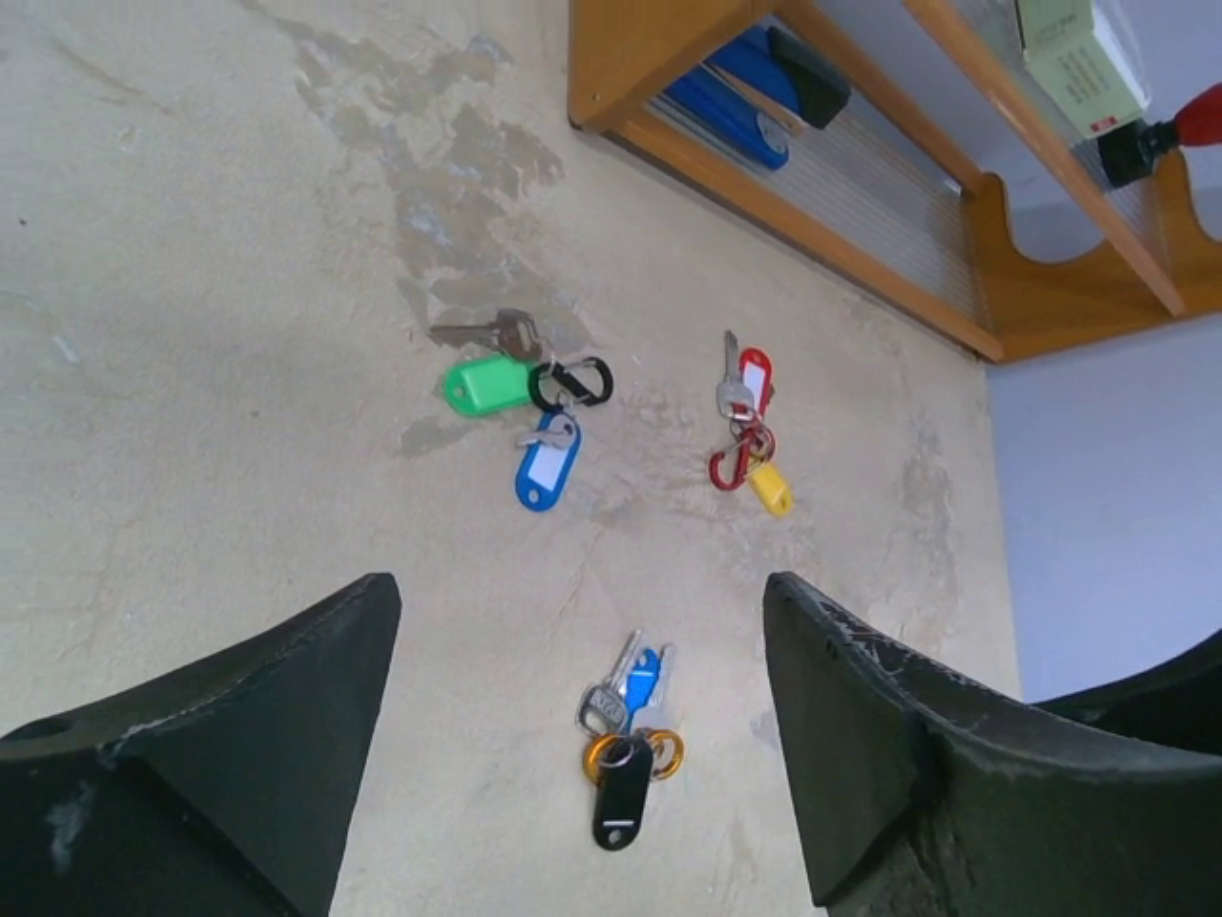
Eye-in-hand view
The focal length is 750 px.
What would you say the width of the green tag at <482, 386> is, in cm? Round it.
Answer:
2 cm
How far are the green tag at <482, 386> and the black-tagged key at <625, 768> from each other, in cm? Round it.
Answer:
17 cm
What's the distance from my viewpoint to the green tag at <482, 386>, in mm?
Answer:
306 mm
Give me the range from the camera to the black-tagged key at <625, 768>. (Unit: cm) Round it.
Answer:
32 cm
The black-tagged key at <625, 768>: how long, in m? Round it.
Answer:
0.05 m
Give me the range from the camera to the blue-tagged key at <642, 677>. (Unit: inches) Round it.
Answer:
13 in
